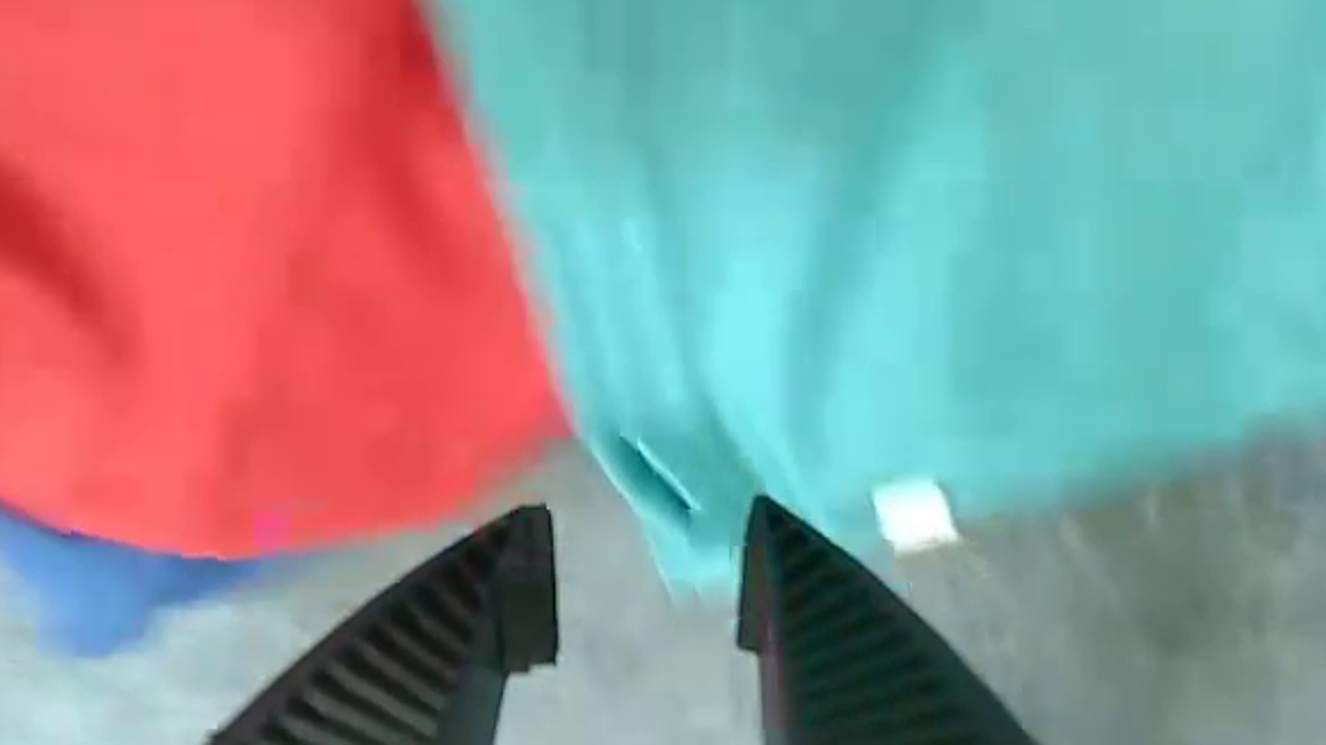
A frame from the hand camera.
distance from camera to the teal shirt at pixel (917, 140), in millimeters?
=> 193
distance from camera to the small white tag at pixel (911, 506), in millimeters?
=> 220
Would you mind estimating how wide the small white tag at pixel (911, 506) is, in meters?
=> 0.015
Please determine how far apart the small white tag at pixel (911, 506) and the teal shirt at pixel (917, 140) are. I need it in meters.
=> 0.077
